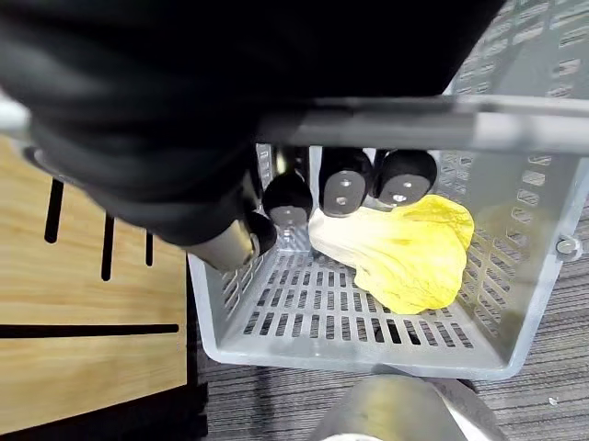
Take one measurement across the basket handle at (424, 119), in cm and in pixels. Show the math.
True size: about 1.2 cm
Edge pixels: (423, 149), (425, 98)
Apparent size = sqrt((425 - 423)^2 + (149 - 98)^2) = 51 px
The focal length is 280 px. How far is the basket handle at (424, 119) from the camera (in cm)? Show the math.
Distance from the camera = focal length * true size / apparent size = 280 * 1.2 / 51 = 6.6 cm
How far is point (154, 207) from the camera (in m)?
0.062
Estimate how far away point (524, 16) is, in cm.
20.2
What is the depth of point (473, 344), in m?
0.260
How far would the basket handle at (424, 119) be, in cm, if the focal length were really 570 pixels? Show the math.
Distance from the camera = focal length * true size / apparent size = 570 * 1.2 / 51 = 13.4 cm
